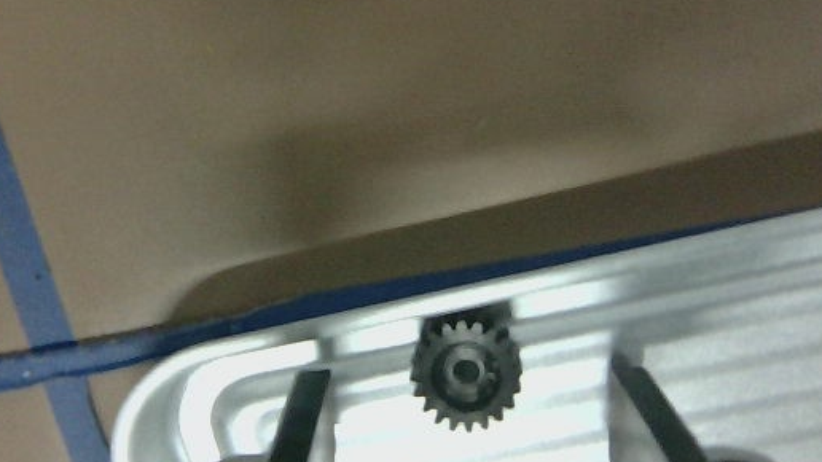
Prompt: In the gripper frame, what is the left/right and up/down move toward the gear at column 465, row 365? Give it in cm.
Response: 0.2 left, then 1.6 up

